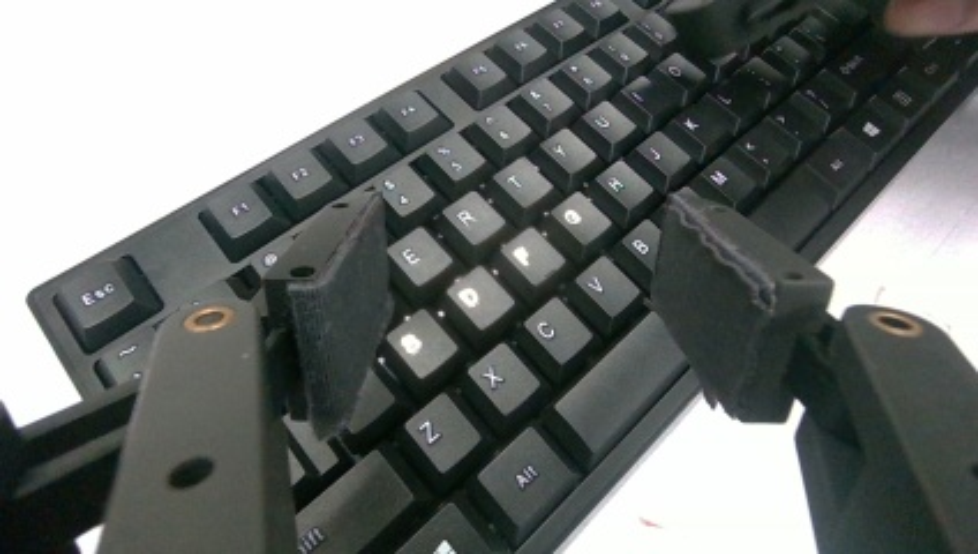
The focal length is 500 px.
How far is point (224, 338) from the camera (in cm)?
6.9
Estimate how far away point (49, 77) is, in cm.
17.3
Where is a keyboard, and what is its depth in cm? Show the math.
Position in the image: (582, 118)
Edge pixels: (441, 65), (651, 442)
Size in pixels = sqrt((651 - 441)**2 + (442 - 65)**2) = 432 px
Physical size ~ 13.1 cm
Depth = focal length * physical size / size in pixels = 500 * 13.1 / 432 = 15.2 cm
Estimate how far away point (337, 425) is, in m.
0.08
